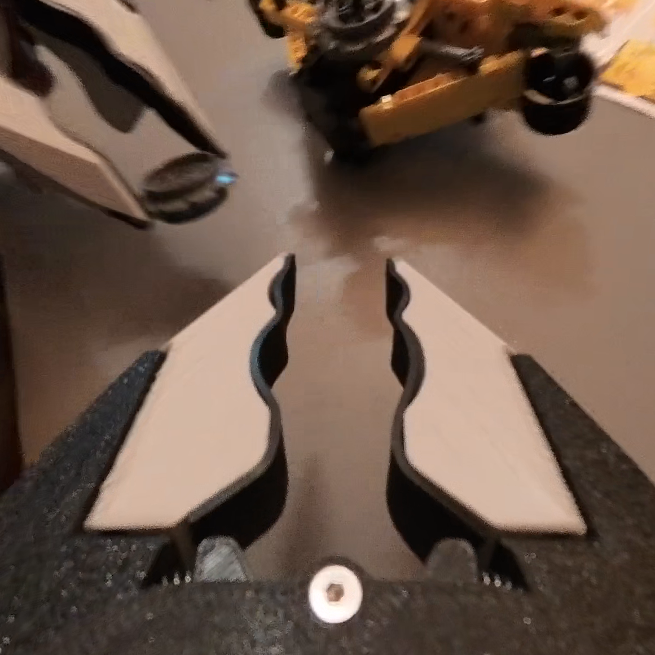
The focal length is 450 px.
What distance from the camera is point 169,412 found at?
0.08m

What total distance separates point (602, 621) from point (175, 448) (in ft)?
0.21

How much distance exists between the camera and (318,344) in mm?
202

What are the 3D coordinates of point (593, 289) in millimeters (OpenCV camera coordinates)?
(121, -18, 200)

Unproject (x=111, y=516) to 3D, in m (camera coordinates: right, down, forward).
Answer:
(-0.030, 0.026, 0.067)

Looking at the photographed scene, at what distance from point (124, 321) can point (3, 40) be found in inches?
4.95

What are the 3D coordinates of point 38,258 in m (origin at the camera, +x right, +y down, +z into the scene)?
(-0.150, -0.037, 0.240)

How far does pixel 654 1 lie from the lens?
11.53 inches

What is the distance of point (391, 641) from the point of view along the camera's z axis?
5.0cm

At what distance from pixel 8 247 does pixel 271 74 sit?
18.9 cm

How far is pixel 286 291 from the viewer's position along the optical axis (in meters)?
0.12

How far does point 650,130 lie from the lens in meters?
0.24

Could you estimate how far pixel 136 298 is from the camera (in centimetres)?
22.3

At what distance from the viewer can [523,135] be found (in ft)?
0.81

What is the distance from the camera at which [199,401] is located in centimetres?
8.4
